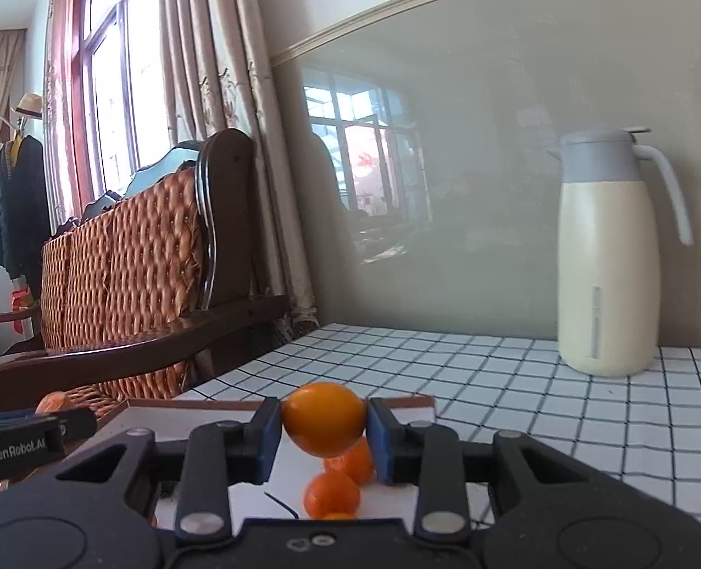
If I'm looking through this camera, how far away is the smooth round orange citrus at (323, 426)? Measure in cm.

12.6 centimetres.

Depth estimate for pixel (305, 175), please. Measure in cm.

77.7 centimetres.

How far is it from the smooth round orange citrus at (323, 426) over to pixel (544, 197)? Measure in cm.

I get 51.6 centimetres.

